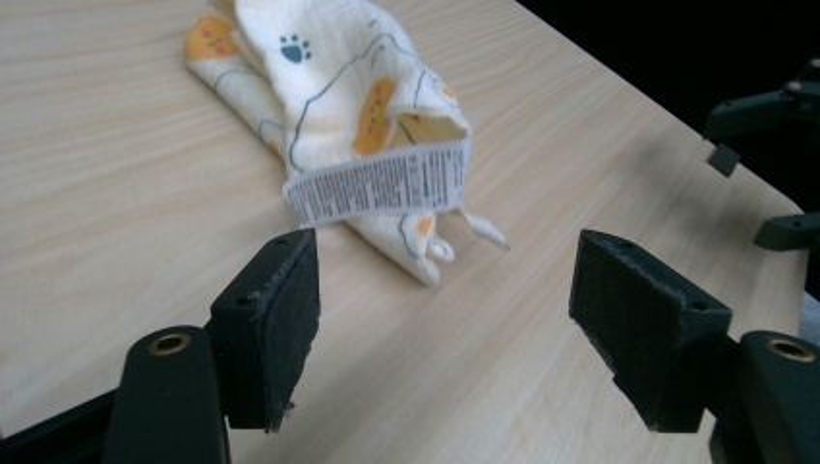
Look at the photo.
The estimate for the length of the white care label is 7.3 cm.
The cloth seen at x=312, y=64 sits 19.8 cm from the camera.
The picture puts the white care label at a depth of 17.0 cm.
